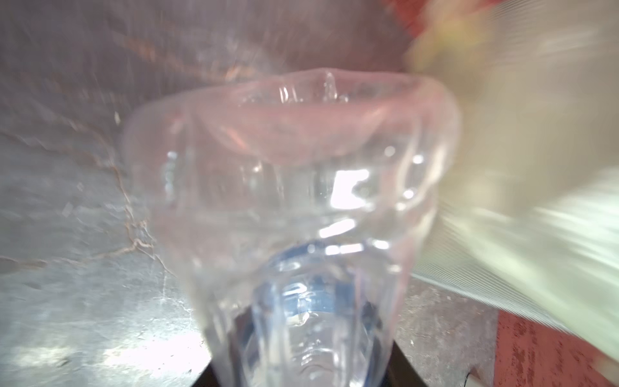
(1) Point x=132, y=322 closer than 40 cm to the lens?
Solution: yes
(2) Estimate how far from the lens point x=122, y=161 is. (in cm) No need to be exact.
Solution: 19
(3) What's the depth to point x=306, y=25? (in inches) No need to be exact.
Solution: 12
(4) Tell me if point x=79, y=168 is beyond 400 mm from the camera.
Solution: no
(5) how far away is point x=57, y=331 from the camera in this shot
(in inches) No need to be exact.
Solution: 6
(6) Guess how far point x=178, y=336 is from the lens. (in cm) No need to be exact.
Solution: 20
